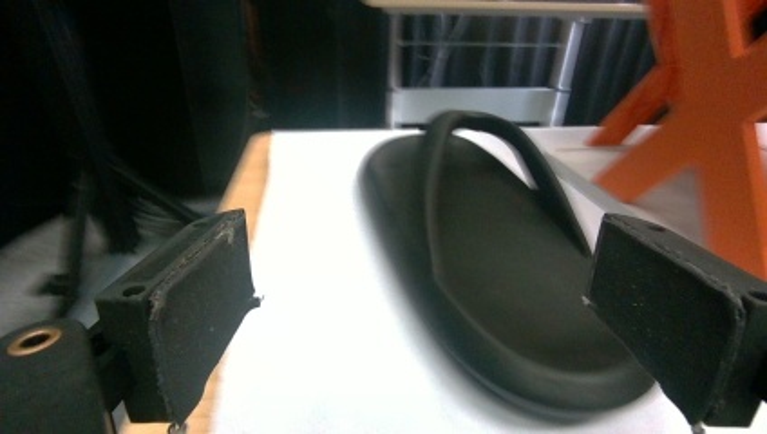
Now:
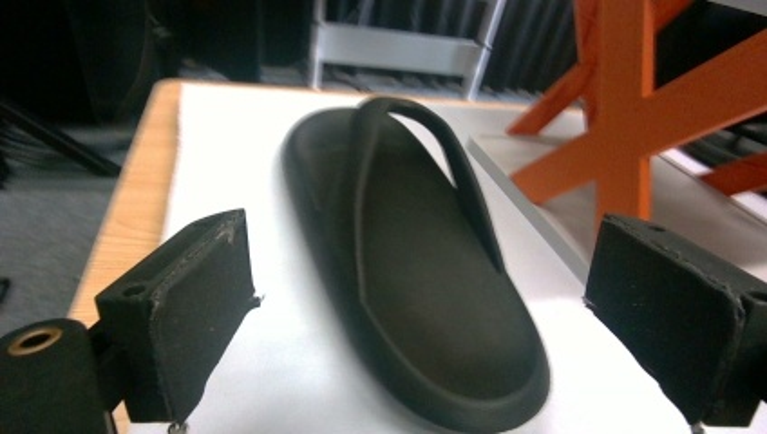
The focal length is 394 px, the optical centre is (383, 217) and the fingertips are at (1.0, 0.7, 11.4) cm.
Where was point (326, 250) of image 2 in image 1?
[399, 241]
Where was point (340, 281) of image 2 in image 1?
[413, 264]
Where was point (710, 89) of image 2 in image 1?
out of view
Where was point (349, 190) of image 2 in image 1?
[422, 186]
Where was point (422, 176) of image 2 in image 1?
[497, 182]
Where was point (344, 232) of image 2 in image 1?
[418, 222]
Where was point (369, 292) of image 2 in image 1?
[445, 270]
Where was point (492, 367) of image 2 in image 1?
[582, 344]
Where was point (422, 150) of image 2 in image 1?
[495, 162]
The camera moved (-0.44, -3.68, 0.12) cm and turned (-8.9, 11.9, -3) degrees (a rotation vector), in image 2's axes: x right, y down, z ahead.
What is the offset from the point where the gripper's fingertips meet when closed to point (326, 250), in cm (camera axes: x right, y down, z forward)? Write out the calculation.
Same point in image 1: (399, 241)
Lens distortion: small
With the camera's turn undone = (399, 241) rotated by (8.9, -11.9, 3) degrees = (317, 178)
Shift in y = 178 - 250 = -72 px
Pixels from centre = 178 - 217 = -39 px
Depth = (focal length * move down - pixels from centre * move ahead) / shift = (394 * (-3.68) - (-39) * 0.12) / (-72) = (-1449.92 - (-4.68)) / (-72) = -1445.24 / (-72) = 20.1 cm
Right of the camera = (x - centre x) * depth / focal length = (326 - 383) * 20.1 / 394 = -2.9 cm
Down from the camera = (y - centre y) * depth / focal length = (250 - 217) * 20.1 / 394 = 1.7 cm
From the fingertips = (right, down, depth) - fingertips = (-2.9, 1.7, 20.1) - (1.0, 0.7, 11.4) = (-3.9, 1.0, 8.7) cm
Would closing now pinch that exact spot? no
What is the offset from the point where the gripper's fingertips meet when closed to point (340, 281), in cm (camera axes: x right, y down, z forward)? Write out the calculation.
Same point in image 1: (413, 264)
Lens distortion: small
With the camera's turn undone = (413, 264) rotated by (8.9, -11.9, 3) degrees = (330, 202)
Shift in y = 202 - 281 = -79 px
Pixels from centre = 202 - 217 = -15 px
Depth = (focal length * move down - pixels from centre * move ahead) / shift = (394 * (-3.68) - (-15) * 0.12) / (-79) = (-1449.92 - (-1.8)) / (-79) = -1448.12 / (-79) = 18.3 cm
Right of the camera = (x - centre x) * depth / focal length = (340 - 383) * 18.3 / 394 = -2.0 cm
Down from the camera = (y - centre y) * depth / focal length = (281 - 217) * 18.3 / 394 = 3.0 cm
From the fingertips = (right, down, depth) - fingertips = (-2.0, 3.0, 18.3) - (1.0, 0.7, 11.4) = (-3.0, 2.3, 6.9) cm
Would closing now pinch that exact spot? no
